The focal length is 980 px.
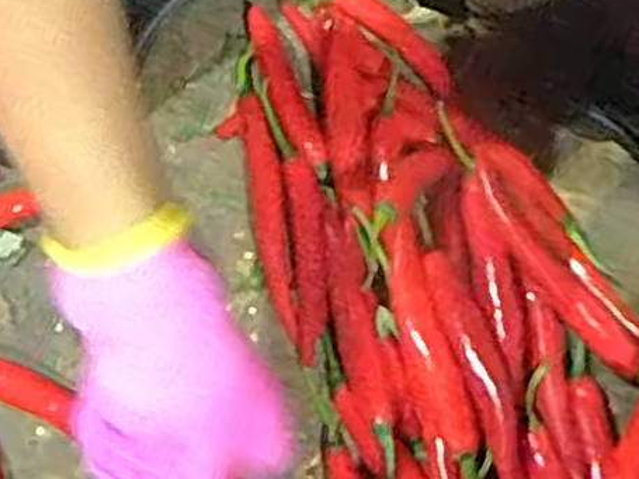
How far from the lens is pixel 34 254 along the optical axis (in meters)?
0.54

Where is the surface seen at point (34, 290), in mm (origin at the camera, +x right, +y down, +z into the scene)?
(-160, 28, 533)

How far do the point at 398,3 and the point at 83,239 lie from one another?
0.31m

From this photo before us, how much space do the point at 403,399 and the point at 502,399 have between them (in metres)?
0.05

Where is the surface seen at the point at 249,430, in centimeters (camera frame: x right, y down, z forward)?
(-2.8, 7.5, 38.5)

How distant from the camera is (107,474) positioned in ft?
1.29

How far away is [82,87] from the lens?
33.4 centimetres

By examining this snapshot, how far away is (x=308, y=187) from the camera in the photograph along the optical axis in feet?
1.80

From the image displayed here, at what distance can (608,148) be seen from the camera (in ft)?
1.94

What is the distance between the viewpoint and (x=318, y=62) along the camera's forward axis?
22.92 inches

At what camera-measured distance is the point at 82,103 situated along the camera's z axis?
33.6 cm

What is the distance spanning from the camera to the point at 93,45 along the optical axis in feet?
1.10

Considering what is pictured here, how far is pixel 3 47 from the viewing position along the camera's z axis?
1.076 ft

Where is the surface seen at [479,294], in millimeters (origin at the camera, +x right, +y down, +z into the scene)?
(83, 29, 533)

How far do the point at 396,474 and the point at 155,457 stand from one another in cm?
17.4

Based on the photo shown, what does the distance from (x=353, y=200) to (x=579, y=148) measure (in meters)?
0.14
